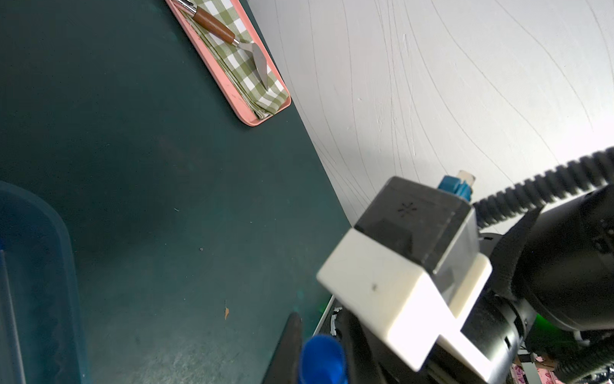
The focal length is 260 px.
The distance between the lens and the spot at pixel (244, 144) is 47.7 cm.
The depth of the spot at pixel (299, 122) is 66.0 cm.
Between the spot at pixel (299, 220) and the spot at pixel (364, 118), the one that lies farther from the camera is the spot at pixel (364, 118).
